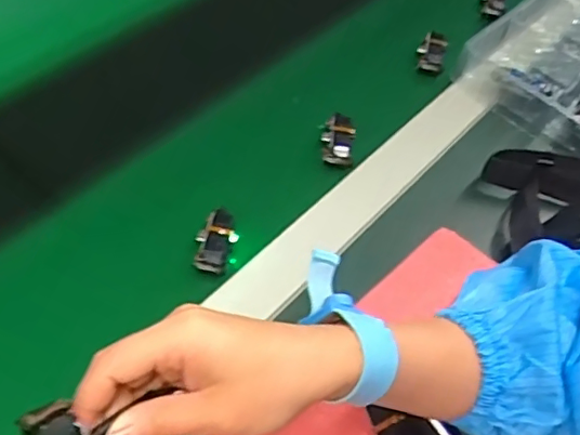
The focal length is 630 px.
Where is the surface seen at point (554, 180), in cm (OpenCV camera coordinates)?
(22.7, -3.2, 53.5)

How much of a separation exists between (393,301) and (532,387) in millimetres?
131

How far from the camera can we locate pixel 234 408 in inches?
10.84

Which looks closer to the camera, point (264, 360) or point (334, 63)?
point (264, 360)

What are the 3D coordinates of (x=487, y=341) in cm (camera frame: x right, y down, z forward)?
(10.7, 6.7, 33.7)

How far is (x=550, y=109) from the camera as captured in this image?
1.945 feet

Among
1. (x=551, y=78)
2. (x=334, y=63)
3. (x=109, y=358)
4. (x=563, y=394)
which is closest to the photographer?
(x=109, y=358)

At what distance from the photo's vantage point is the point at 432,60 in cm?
64.8

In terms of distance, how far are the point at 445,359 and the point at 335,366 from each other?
0.230ft

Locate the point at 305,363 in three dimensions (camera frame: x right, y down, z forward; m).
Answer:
(0.007, 0.068, 0.292)

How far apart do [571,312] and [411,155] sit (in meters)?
0.232

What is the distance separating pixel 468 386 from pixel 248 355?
128mm

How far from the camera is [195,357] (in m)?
0.273

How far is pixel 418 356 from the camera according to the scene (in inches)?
12.95

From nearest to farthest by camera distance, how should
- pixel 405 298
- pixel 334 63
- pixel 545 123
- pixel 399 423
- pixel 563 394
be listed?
pixel 563 394, pixel 399 423, pixel 405 298, pixel 545 123, pixel 334 63

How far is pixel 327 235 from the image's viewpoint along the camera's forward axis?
1.587 ft

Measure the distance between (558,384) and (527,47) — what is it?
521 millimetres

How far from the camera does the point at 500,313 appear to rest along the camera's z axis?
0.345 m

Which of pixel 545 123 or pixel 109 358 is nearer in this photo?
pixel 109 358

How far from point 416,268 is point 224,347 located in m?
0.223

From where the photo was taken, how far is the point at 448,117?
1.981 ft

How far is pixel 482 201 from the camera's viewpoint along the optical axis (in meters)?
0.546
